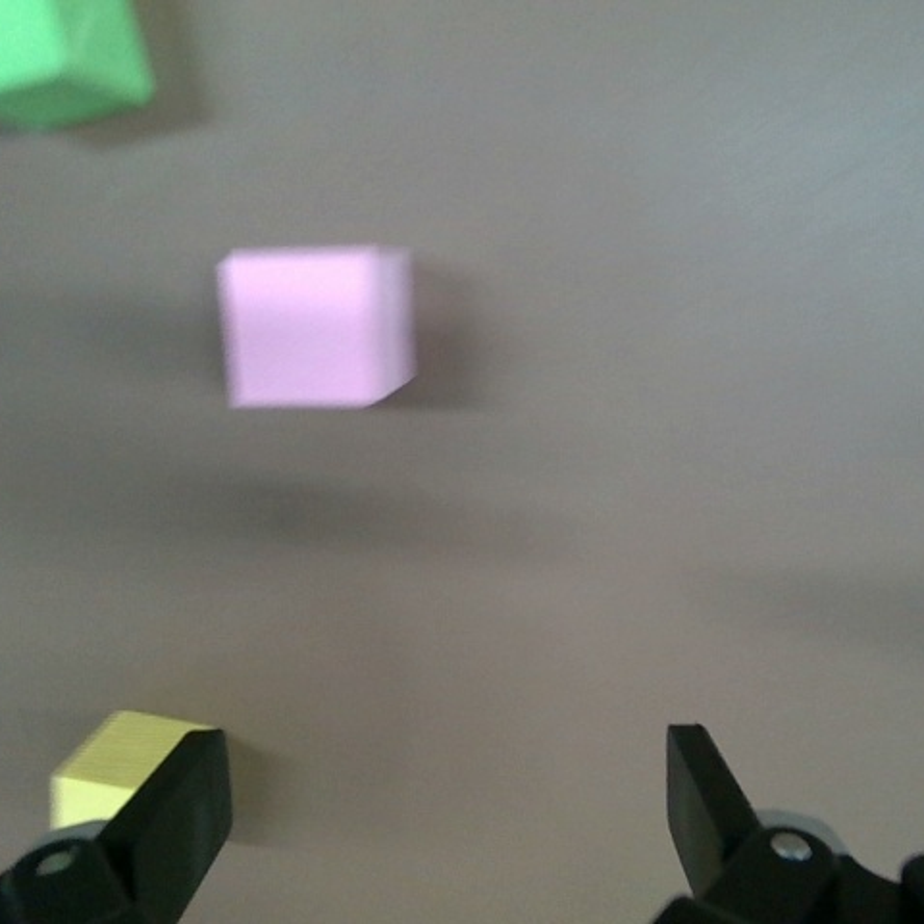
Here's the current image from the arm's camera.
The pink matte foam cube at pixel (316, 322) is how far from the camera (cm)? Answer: 27.0 centimeters
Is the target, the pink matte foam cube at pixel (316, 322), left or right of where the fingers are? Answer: left
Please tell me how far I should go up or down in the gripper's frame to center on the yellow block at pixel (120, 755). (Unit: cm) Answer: down by 11.0 centimeters
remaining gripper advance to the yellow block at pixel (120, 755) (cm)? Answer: 19.9 centimeters
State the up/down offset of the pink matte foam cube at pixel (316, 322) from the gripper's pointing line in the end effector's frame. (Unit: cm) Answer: up by 9.8 centimeters
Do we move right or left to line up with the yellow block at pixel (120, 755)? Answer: left
